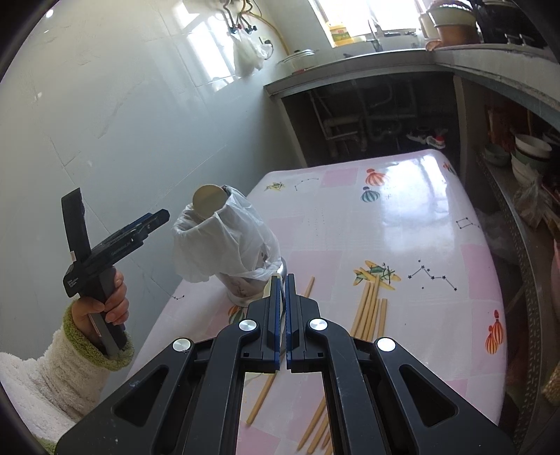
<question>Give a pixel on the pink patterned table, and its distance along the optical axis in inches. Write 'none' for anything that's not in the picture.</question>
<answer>(402, 217), 14 inches</answer>
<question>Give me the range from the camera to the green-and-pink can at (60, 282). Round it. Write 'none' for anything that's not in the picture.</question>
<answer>none</answer>
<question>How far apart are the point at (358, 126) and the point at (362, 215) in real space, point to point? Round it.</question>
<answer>approx. 52 inches</answer>
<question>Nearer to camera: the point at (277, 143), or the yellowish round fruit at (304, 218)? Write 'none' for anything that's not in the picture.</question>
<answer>none</answer>
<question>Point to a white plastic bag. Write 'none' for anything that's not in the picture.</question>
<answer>(224, 245)</answer>
